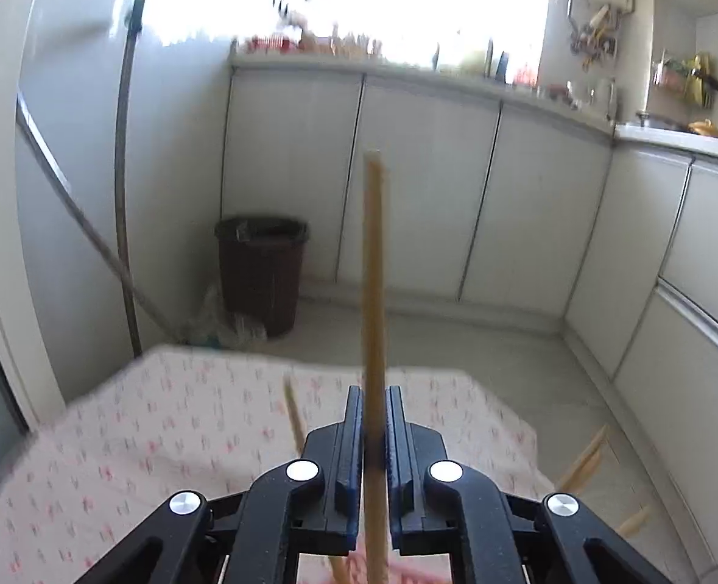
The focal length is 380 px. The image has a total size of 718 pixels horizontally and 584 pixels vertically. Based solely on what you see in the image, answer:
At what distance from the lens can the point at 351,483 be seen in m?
0.07

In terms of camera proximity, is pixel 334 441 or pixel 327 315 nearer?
pixel 334 441

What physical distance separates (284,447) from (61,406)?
1.070ft

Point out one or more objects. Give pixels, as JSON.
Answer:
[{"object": "wooden chopstick", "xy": [375, 274]}]

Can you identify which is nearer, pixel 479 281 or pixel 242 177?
pixel 242 177

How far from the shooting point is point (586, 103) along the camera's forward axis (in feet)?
3.86

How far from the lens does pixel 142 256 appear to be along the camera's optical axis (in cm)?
73.7

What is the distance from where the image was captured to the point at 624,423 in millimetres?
782

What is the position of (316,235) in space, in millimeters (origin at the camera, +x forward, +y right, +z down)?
(1152, -130, -176)

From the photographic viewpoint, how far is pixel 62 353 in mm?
489

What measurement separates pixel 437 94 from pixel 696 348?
0.93m

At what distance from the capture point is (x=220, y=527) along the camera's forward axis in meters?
0.06

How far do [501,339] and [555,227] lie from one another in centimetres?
41.4

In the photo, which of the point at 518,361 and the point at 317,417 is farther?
the point at 518,361

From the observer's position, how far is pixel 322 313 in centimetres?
119.4

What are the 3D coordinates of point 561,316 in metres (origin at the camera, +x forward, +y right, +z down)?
(1.206, 0.722, 0.084)

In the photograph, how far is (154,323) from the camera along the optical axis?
0.81 meters

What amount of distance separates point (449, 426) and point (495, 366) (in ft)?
2.27
